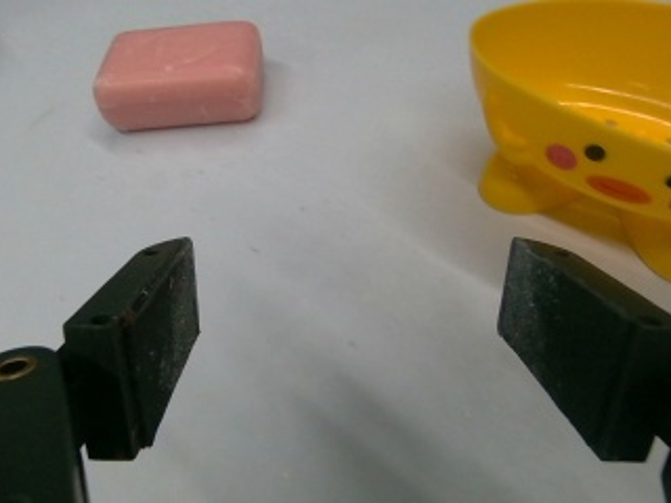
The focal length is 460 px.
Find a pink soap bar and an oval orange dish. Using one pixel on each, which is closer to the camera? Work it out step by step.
Pink soap bar: pixel (181, 72), depth ~ 20.7 cm
Oval orange dish: pixel (617, 80), depth ~ 16.8 cm
Depths: 16.8 < 20.7
Answer: oval orange dish
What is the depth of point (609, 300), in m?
0.070
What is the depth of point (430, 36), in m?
0.255
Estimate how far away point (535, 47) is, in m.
0.168
